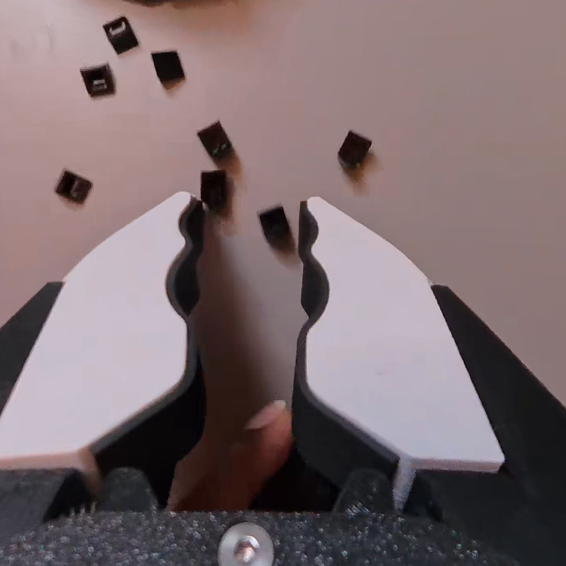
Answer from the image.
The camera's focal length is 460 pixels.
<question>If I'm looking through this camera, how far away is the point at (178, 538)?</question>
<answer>5.3 centimeters</answer>
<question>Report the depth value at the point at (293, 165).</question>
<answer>14.4 centimeters</answer>
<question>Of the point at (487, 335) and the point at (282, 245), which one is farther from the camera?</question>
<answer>the point at (282, 245)</answer>
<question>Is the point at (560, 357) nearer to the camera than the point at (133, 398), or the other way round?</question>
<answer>the point at (133, 398)</answer>
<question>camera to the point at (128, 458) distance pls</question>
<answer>6.7 centimeters</answer>
